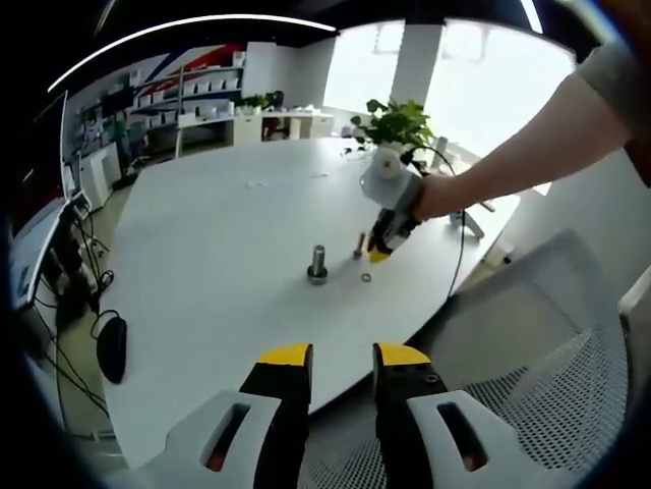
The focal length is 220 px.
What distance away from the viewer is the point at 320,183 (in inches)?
27.04

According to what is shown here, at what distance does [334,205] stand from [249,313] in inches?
14.95

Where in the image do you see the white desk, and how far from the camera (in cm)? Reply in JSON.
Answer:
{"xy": [224, 255], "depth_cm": 37.6}

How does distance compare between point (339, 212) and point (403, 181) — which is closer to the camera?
point (403, 181)

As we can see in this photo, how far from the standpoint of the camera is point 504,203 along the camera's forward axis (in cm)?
101.0

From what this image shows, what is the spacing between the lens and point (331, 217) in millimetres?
532

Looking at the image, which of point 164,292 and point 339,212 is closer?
point 164,292

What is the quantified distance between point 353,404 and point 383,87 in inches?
157.44

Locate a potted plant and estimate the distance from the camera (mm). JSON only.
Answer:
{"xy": [392, 122], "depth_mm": 873}

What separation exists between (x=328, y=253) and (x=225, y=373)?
0.288 metres

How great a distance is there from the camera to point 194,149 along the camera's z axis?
3.268m

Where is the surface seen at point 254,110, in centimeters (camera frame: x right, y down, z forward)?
(-132.8, -216.3, 268.9)

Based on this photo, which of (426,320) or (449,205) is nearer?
(449,205)

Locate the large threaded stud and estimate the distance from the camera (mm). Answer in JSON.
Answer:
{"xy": [317, 263], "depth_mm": 337}

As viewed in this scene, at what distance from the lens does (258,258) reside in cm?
38.4

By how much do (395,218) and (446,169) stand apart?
1.138 m

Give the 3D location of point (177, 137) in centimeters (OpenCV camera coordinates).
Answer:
(-232.6, -160.0, 212.7)

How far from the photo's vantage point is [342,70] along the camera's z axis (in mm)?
3194

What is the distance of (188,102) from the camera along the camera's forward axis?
318.8cm

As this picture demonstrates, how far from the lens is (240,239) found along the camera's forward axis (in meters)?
0.417

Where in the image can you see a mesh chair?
[538, 347]

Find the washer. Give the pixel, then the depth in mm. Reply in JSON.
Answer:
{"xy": [366, 276], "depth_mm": 391}
